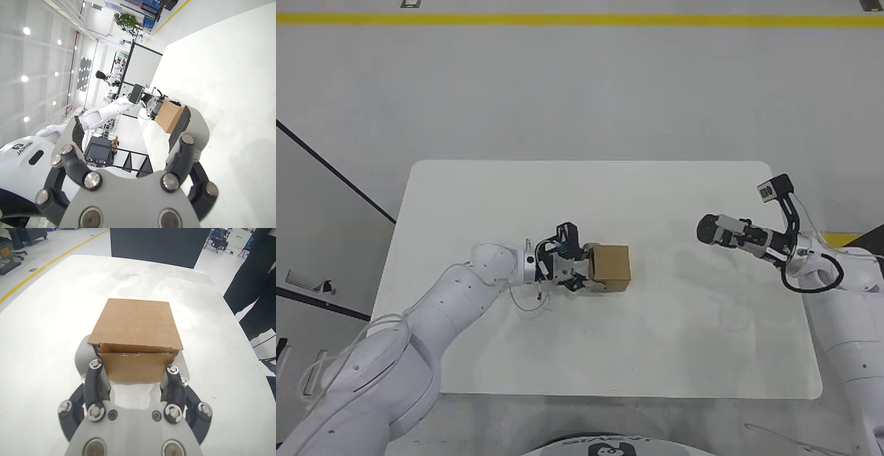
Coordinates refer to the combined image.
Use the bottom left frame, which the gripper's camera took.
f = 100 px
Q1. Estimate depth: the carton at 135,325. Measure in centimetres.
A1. approximately 10.5cm

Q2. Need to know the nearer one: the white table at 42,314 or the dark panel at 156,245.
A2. the white table

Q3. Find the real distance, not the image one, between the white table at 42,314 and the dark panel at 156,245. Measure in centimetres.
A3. approximately 96.8cm

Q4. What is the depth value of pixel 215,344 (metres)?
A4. approximately 0.209m

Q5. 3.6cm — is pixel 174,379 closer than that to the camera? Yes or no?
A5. no

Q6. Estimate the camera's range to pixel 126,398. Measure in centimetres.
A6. approximately 14.7cm

